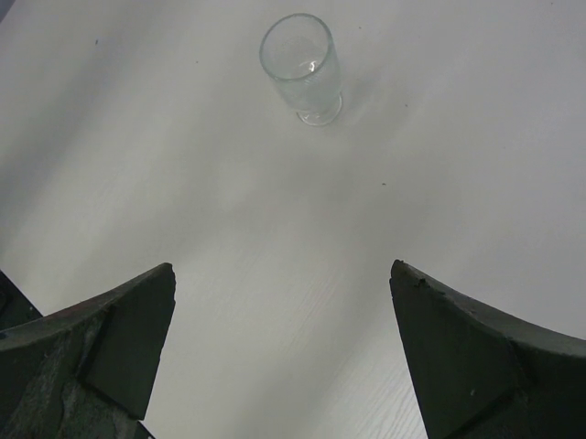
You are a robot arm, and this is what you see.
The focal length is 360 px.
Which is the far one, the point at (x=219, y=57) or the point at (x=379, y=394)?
point at (x=219, y=57)

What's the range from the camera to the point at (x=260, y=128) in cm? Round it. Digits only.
44

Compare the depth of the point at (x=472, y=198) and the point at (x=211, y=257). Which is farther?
point at (x=211, y=257)

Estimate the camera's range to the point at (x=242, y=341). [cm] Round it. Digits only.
41

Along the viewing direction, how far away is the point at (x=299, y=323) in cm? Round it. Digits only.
39

